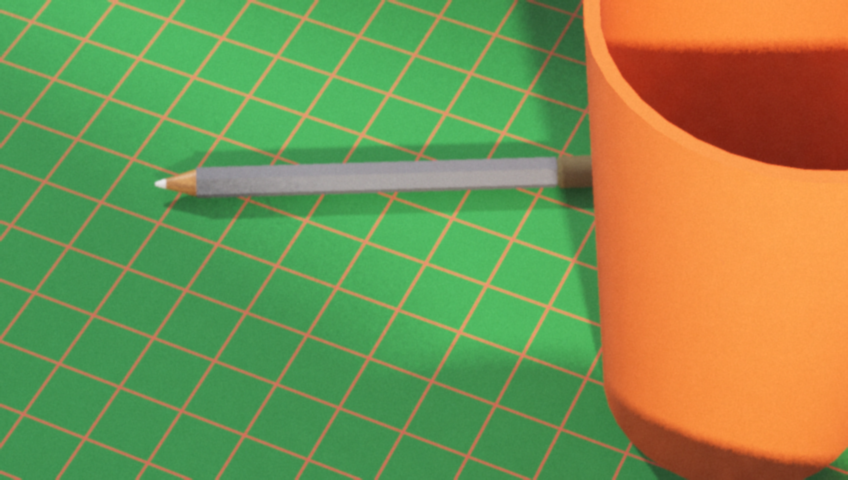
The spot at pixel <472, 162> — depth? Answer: 551 mm
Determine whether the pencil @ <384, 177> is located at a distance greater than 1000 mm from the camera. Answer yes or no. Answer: no
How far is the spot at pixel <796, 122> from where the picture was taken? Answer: 499 mm
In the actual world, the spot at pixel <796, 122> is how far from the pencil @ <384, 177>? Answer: 103 mm
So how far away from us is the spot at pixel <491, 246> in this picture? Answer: 543 mm
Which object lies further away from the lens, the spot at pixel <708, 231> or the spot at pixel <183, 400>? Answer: the spot at pixel <183, 400>
